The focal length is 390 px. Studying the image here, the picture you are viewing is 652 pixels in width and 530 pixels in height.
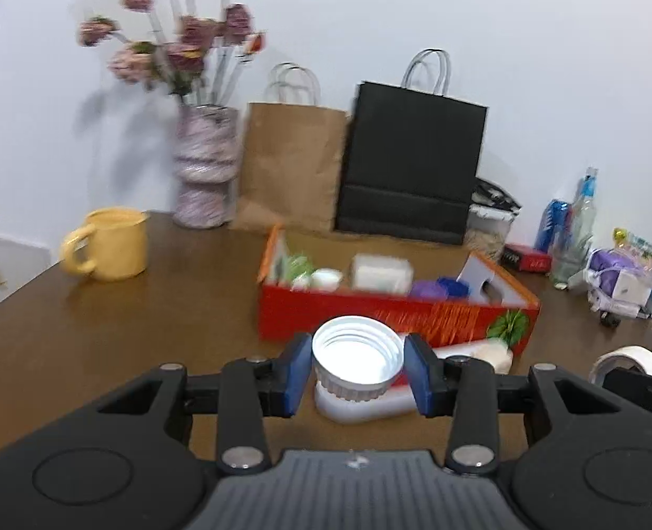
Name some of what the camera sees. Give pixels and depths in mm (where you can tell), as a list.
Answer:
- white container (381, 271): 570 mm
- black bag (412, 168): 707 mm
- white ribbed jar lid (357, 363): 140 mm
- yellow mug (111, 250): 472 mm
- red cardboard box (388, 316)
- brown bag (290, 168): 752 mm

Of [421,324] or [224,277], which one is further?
[224,277]

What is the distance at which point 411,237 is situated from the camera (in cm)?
74.7

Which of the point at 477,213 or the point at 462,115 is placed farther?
the point at 477,213

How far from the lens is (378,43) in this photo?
0.721 m

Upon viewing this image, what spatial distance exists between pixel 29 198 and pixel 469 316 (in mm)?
1095

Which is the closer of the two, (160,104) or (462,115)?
(462,115)

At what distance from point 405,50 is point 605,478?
842 millimetres

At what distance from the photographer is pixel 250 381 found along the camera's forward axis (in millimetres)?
93

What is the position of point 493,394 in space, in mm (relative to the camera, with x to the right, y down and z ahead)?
(38, 31, 81)

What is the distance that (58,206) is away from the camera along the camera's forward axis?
852mm

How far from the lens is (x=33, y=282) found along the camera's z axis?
432 millimetres

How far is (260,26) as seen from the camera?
712 mm

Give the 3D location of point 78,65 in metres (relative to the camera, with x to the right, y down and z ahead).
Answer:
(-0.622, -0.473, 0.730)

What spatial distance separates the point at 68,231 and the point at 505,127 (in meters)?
1.108

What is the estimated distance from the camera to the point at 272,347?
0.408 metres

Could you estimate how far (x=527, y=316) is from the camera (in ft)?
1.383

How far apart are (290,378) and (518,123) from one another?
866 mm
